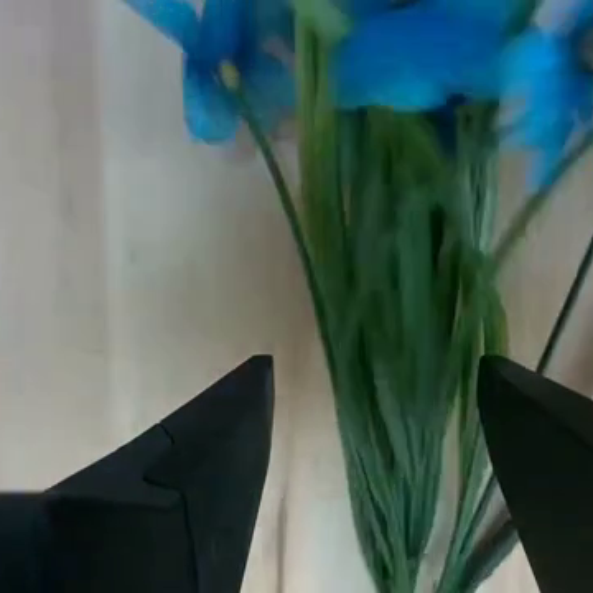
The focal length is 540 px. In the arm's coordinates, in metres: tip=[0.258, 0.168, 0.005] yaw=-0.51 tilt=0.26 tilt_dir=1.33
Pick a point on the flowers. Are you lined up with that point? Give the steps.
Flowers: pixel (391, 330)
Where the gripper would land: (389, 379)
Error right in the picture ≈ 0.000 m
Error up in the picture ≈ 0.010 m
Picture right, in the arm's axes = (cos(yaw), sin(yaw)) = (cos(-0.51), sin(-0.51)) = (0.873, -0.488)
Picture up, in the arm's axes = (-sin(yaw), cos(yaw)) = (0.488, 0.873)
Move = error right × picture right + error up × picture up = 0.000 × (0.873, -0.488) + 0.010 × (0.488, 0.873) = (0.005, 0.009) m
Target = tip + move = (0.258, 0.168) + (0.005, 0.009) = (0.263, 0.177) m
Length of the move = √(0.005² + 0.009²) = 0.010 m
Lined up (within 0.02 m)? 0.010 < 0.02, so yes
